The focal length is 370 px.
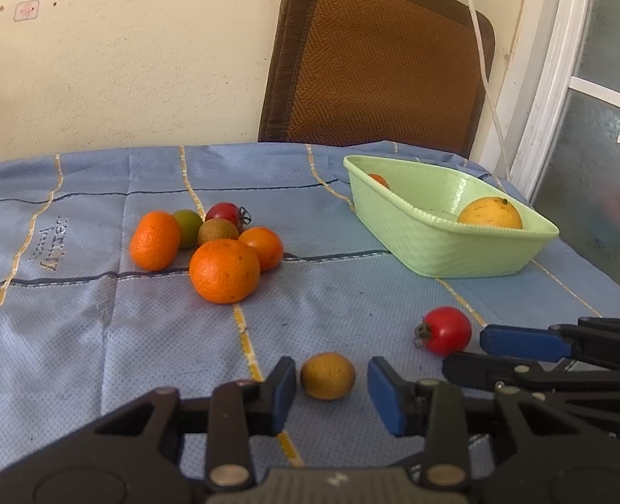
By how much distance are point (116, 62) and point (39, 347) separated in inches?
13.63

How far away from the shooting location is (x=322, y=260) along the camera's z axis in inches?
10.57

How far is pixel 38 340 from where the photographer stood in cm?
14.8

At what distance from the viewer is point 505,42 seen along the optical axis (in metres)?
0.518

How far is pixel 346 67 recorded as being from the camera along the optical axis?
0.439 metres

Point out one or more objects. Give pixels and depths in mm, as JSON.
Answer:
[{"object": "small brownish-yellow fruit", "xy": [327, 376], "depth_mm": 146}, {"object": "blue tablecloth", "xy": [83, 326], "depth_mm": 165}]

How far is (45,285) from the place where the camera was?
0.188m

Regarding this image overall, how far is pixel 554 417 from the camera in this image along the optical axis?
0.069 meters

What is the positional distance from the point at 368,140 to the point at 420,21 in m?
0.198

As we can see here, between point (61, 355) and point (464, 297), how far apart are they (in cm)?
26.2

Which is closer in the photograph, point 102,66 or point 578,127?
point 102,66

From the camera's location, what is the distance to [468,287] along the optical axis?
0.869 ft

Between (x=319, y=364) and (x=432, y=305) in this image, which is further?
(x=432, y=305)

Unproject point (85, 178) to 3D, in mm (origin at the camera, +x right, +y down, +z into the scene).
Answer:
(-258, -89, 357)

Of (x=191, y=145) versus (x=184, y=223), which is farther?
(x=191, y=145)

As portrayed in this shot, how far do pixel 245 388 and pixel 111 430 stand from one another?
0.043 meters

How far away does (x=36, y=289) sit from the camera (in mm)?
182

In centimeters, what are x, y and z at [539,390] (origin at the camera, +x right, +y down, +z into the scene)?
(9.5, 5.6, 12.2)
